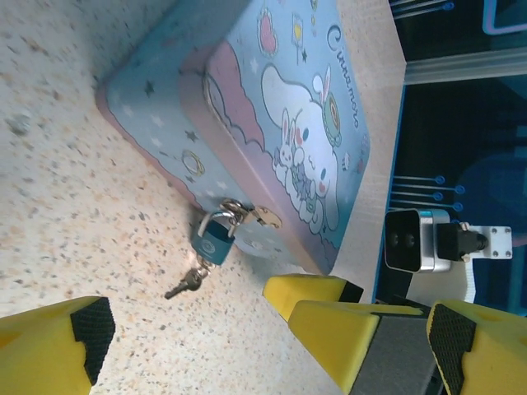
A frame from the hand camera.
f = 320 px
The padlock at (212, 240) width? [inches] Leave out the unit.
1
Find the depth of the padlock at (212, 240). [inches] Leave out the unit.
8
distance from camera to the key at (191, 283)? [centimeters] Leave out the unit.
22
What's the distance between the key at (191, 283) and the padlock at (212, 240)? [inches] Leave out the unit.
2
